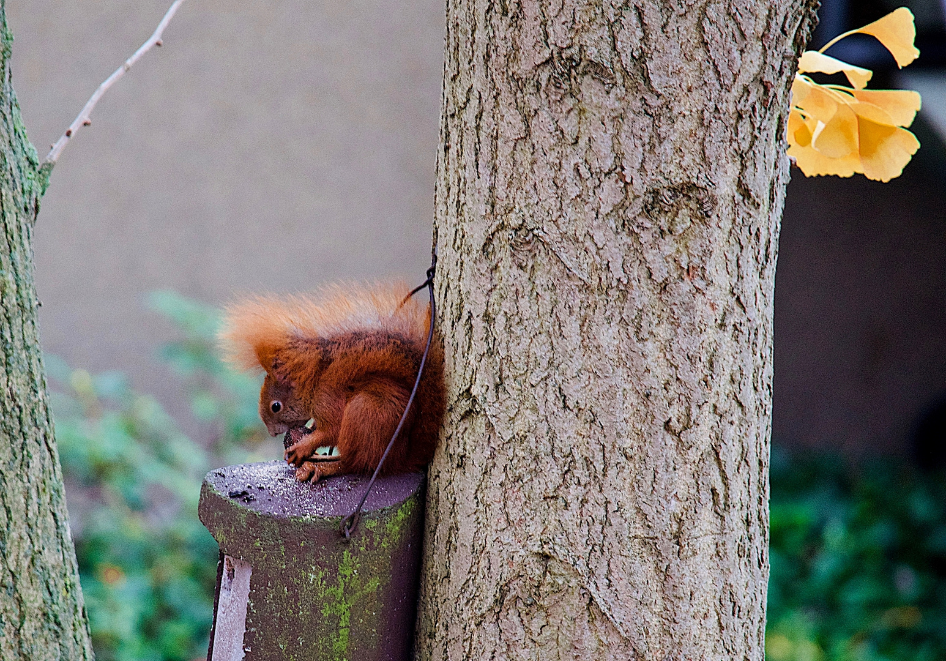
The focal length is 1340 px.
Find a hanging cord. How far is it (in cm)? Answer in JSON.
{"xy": [404, 416], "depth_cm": 92.1}
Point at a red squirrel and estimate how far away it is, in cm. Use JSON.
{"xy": [341, 376], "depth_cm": 94.9}
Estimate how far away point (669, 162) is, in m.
0.868
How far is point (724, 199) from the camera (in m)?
0.875
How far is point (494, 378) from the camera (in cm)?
90.3
